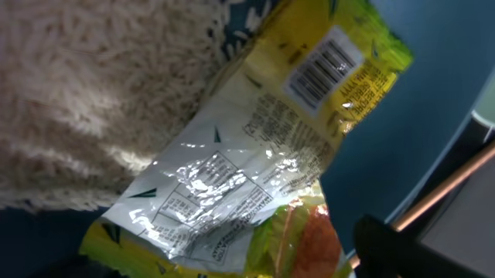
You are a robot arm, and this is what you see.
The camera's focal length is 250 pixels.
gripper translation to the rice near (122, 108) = Left by 4 cm / up by 4 cm / forward by 1 cm
